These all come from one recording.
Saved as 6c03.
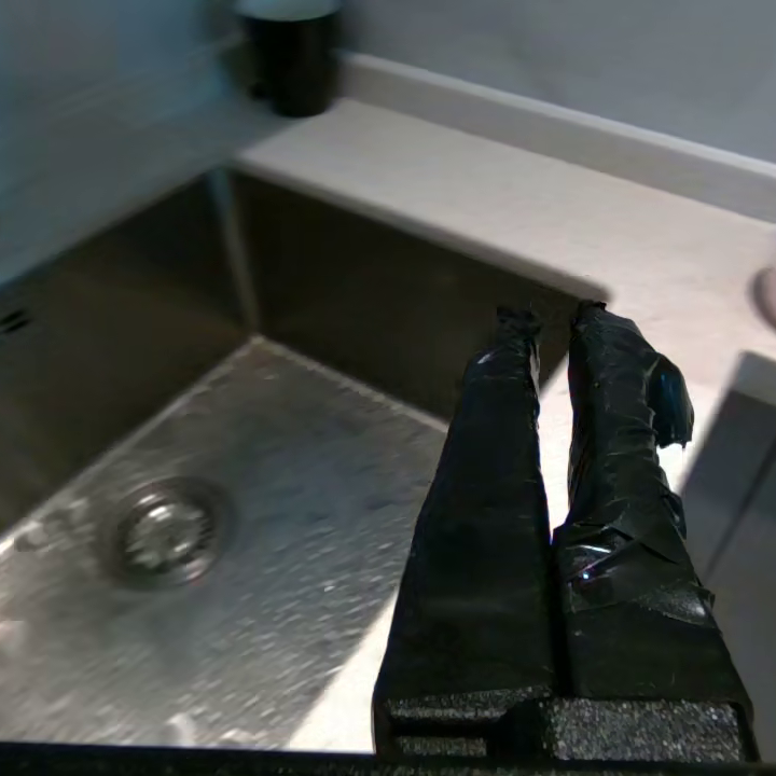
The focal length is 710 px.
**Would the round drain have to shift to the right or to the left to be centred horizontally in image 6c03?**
Right.

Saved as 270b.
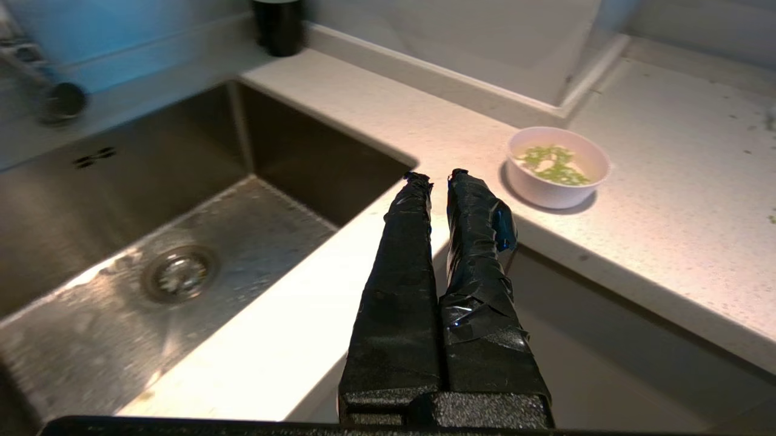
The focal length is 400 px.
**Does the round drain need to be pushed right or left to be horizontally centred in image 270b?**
Right.

